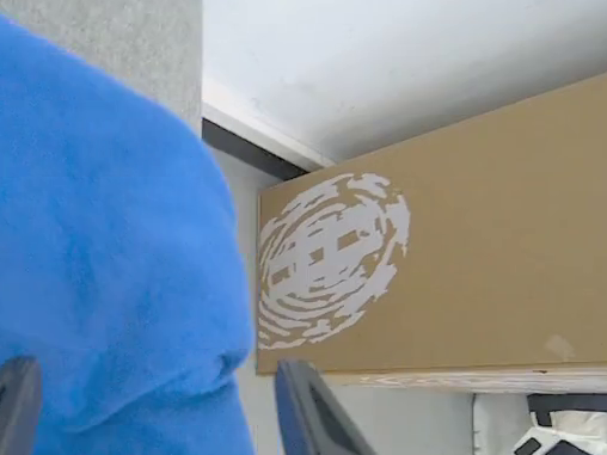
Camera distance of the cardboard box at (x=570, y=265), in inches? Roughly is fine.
around 21 in
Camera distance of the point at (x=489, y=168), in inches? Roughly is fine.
around 24 in
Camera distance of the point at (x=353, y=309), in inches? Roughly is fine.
around 26 in
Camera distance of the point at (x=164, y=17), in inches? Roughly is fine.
around 9 in
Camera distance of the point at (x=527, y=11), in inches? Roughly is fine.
around 23 in
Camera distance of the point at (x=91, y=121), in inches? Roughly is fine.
around 6 in
